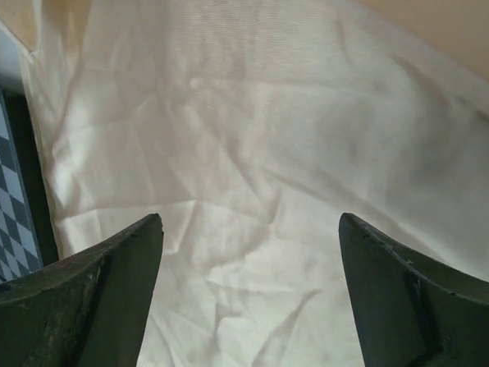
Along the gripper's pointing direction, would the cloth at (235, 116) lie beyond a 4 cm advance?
Yes.
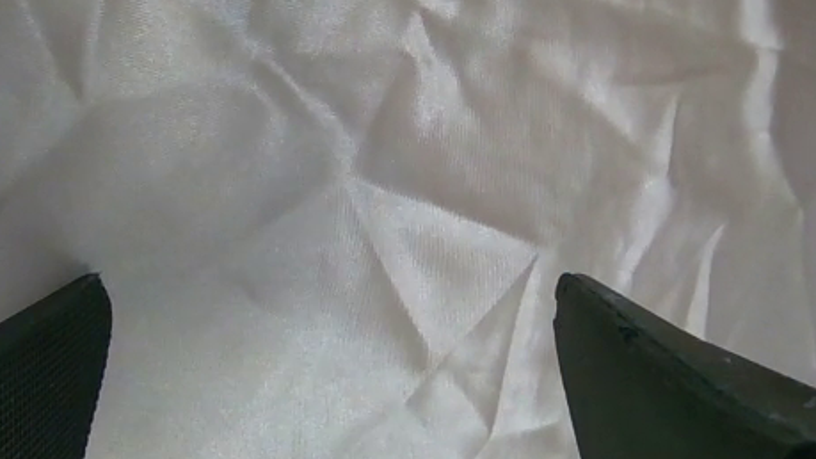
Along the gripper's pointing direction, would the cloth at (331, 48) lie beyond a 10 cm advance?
No.
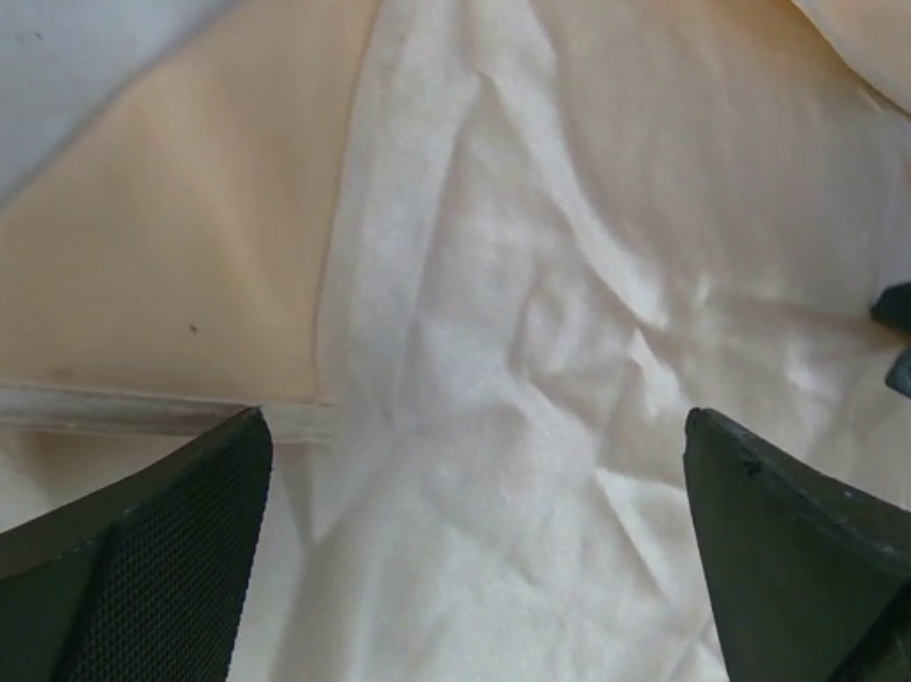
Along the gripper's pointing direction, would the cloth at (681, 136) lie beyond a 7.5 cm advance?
Yes.
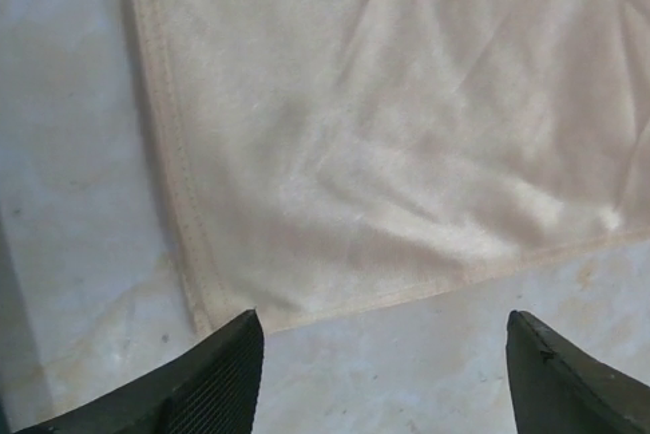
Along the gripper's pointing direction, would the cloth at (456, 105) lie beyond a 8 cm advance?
Yes.
